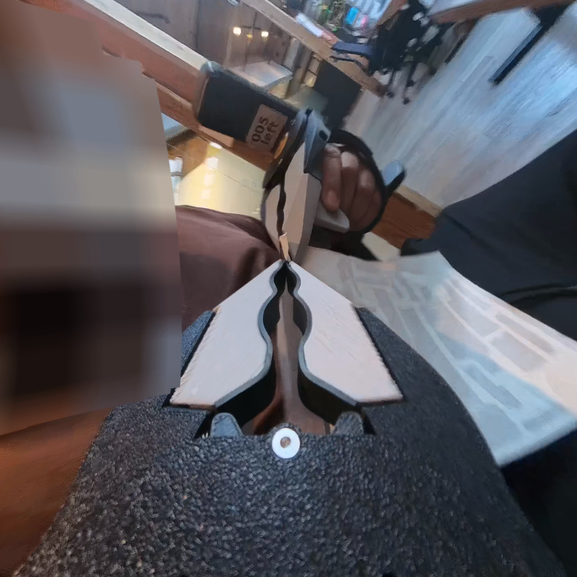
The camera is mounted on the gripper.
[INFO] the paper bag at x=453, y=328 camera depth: 7 in.
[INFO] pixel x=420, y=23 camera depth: 110 in.
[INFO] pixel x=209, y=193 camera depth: 159 in.
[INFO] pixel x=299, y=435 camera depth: 2 in.
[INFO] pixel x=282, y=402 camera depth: 7 in.
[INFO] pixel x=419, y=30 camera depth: 113 in.
